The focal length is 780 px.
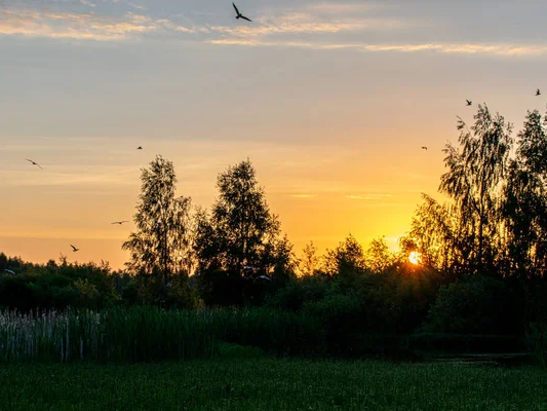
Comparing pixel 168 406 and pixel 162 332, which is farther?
pixel 162 332

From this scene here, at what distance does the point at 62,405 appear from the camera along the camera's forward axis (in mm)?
18628

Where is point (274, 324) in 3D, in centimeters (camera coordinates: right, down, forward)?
(6, 656, 4325)

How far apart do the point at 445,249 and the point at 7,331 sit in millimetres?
44993

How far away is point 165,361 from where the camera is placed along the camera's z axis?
3320cm

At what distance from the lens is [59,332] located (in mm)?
33373

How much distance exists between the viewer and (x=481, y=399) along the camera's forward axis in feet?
67.7

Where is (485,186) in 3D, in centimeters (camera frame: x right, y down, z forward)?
(1845, -165, 6776)

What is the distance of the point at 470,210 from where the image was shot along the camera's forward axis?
68.0 meters

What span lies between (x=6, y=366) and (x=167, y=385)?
1084cm

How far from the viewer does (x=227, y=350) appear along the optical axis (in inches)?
1528

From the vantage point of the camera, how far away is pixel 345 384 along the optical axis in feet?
75.9

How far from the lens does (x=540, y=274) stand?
62.2 m

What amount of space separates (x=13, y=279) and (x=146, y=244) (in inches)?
476

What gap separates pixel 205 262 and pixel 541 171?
31.1 meters

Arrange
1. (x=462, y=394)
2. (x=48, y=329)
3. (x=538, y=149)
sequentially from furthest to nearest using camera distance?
(x=538, y=149), (x=48, y=329), (x=462, y=394)

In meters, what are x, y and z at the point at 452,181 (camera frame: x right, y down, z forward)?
(15.72, -2.12, 68.72)

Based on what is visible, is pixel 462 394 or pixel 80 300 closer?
pixel 462 394

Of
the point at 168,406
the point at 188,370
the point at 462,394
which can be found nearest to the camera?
the point at 168,406

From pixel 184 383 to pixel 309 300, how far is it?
37987mm

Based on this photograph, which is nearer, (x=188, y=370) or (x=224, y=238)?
(x=188, y=370)

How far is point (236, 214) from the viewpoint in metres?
74.5

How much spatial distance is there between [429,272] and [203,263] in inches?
830
